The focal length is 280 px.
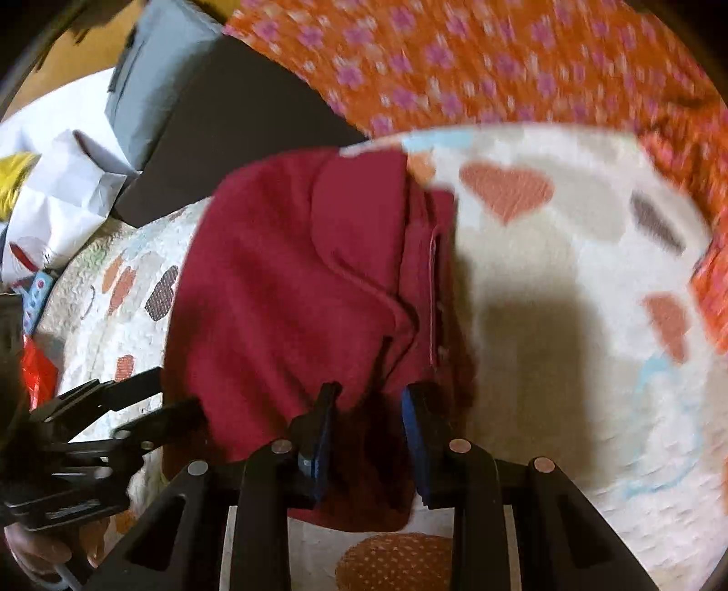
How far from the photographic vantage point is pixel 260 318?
14.2 centimetres

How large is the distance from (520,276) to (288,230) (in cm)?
15.8

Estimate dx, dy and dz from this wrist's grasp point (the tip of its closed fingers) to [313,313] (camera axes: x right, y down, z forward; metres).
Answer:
(-0.028, -0.041, 0.012)

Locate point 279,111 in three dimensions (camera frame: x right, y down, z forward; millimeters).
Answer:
(-118, -289, 291)

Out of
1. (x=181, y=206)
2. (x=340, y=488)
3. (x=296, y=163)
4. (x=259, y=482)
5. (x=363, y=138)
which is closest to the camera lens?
(x=259, y=482)

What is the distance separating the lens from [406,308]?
131 mm

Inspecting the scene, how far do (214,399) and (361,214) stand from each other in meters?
0.134

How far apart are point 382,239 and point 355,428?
0.097 metres

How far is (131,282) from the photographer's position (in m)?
0.339

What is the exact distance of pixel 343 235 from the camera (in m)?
0.156

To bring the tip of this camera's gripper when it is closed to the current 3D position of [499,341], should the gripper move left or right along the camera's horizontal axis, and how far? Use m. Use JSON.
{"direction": "right", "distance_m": 0.081}

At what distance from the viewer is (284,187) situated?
0.185 meters

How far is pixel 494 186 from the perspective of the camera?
212 mm

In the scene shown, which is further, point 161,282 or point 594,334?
point 161,282

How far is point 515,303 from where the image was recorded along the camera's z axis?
164mm

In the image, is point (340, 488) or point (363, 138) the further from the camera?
point (363, 138)

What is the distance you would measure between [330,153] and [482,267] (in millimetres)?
150

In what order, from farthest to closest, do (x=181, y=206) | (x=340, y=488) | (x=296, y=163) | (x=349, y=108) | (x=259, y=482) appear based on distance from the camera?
1. (x=181, y=206)
2. (x=349, y=108)
3. (x=296, y=163)
4. (x=340, y=488)
5. (x=259, y=482)

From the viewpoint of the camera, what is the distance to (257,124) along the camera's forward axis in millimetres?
307

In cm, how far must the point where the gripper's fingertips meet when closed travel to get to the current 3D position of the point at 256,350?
6.2

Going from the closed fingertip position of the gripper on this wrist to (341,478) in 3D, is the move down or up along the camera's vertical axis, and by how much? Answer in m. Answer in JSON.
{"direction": "down", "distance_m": 0.034}

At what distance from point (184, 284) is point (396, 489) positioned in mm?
191

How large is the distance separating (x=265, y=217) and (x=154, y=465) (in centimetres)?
22.8

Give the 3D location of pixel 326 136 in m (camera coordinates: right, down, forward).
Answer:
(-0.054, -0.258, 0.325)

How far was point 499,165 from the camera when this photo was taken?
0.225m

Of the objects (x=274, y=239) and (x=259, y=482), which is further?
(x=274, y=239)

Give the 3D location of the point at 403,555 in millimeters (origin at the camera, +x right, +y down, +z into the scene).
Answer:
(21, 127, 113)
